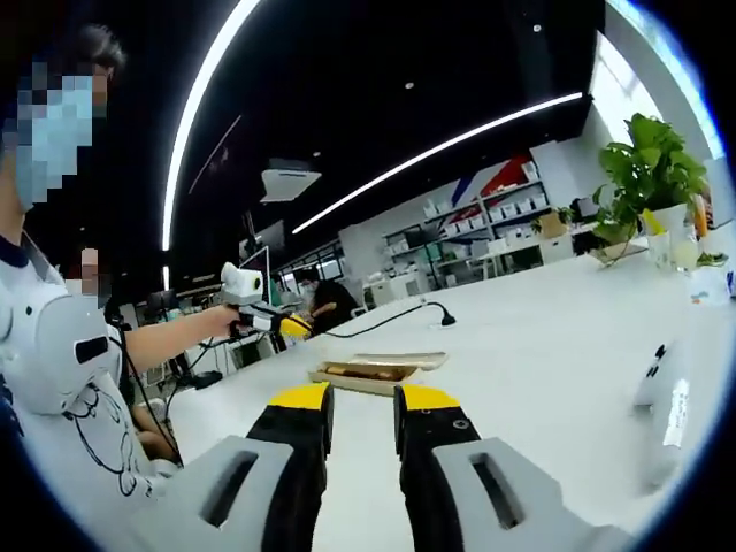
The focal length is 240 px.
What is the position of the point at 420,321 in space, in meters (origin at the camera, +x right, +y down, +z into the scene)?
(0.161, 0.135, 0.693)

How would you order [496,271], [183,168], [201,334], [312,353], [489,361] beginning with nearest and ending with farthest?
[489,361]
[201,334]
[312,353]
[183,168]
[496,271]

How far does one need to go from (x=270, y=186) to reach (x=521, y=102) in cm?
406.8

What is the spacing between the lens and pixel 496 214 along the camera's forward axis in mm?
4216

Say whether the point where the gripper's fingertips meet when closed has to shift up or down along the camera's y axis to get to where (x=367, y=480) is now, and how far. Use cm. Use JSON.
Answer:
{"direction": "down", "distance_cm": 12.1}

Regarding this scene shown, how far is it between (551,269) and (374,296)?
10.124 feet

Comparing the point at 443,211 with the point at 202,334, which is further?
the point at 443,211

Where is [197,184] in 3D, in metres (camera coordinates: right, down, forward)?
(-0.787, -0.425, 0.876)

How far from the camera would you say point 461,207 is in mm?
4728

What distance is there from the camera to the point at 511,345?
0.324 m

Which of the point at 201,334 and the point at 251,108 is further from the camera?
the point at 251,108

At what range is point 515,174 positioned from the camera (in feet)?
12.743

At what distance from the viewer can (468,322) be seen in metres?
0.522

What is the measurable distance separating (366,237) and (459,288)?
16.943ft

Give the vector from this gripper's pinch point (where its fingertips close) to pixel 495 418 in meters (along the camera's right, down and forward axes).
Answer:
(0.116, 0.085, 0.056)

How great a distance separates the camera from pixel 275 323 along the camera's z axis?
15.72 inches

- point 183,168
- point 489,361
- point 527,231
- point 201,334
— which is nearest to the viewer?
point 489,361

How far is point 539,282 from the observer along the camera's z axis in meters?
0.614

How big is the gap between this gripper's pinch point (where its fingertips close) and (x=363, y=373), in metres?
0.273

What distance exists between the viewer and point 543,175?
3464 millimetres

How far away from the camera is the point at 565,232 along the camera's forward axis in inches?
79.57

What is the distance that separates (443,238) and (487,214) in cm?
113.1

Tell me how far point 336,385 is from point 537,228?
3.155 m

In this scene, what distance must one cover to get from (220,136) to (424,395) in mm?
2939

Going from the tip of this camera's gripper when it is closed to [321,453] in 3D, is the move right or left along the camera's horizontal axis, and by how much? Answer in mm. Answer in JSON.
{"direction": "left", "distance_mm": 25}

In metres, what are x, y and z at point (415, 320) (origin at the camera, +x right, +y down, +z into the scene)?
(0.153, 0.137, 0.722)

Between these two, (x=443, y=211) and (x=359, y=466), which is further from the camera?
(x=443, y=211)
